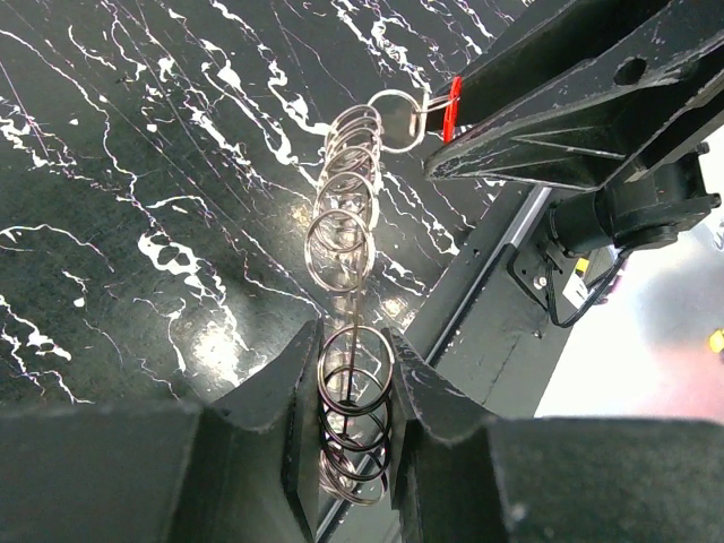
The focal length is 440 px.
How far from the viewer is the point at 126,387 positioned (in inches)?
11.15

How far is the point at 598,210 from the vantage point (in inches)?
17.16

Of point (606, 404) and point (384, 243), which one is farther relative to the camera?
point (606, 404)

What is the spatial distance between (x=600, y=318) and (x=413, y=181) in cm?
27.8

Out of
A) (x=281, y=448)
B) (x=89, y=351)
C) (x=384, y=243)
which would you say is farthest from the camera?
(x=384, y=243)

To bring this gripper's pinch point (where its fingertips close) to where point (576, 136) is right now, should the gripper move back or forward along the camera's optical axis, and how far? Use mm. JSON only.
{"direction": "forward", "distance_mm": 29}

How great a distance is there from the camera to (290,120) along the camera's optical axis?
377 mm

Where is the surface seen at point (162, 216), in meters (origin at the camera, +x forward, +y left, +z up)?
(0.314, 0.144, 0.042)

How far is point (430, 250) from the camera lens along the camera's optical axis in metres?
0.418

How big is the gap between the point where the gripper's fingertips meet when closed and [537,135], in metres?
0.107

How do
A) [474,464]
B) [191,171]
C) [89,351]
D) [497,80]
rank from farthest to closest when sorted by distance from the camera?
[191,171]
[89,351]
[497,80]
[474,464]

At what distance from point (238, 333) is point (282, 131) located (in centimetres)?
17.2

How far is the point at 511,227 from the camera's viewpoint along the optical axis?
1.586 ft

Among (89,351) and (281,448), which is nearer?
(281,448)

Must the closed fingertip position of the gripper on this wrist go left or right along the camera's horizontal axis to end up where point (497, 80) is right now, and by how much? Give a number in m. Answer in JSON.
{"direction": "right", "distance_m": 0.057}

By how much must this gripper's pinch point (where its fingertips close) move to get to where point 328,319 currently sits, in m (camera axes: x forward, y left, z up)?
(0.207, 0.026, -0.016)

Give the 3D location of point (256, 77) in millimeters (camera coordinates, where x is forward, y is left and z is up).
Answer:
(370, 91, 167)

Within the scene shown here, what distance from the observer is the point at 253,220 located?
13.57 inches

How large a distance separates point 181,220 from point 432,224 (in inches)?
8.86

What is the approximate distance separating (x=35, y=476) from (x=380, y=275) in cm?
35.8

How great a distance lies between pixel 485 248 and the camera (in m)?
0.462

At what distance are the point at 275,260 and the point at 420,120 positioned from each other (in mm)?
191

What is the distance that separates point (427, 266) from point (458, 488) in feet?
1.259

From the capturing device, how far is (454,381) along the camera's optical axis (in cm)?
39.8

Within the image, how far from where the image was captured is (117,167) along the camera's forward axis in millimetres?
307

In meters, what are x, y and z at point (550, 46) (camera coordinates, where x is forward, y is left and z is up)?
(0.170, -0.073, 0.089)

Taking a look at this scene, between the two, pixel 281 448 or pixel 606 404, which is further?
pixel 606 404
